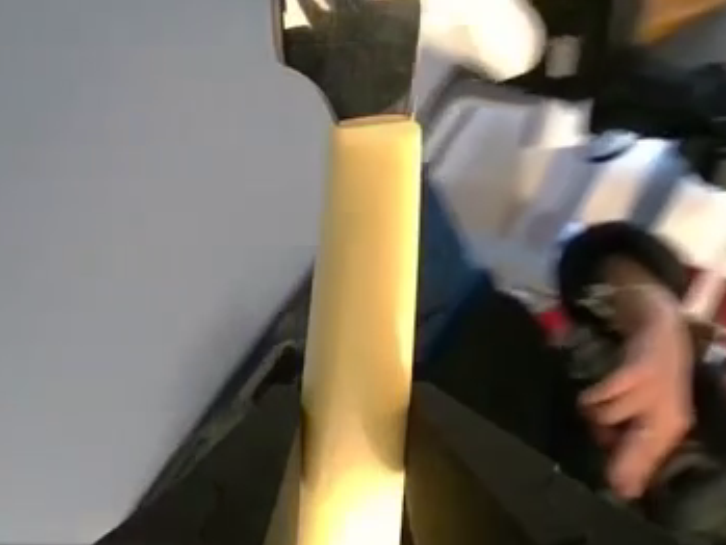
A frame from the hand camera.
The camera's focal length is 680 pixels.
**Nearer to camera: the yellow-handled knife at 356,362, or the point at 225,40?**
The yellow-handled knife at 356,362

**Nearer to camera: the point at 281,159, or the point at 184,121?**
The point at 184,121

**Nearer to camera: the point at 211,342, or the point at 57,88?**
The point at 57,88

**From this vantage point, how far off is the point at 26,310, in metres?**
0.209 m

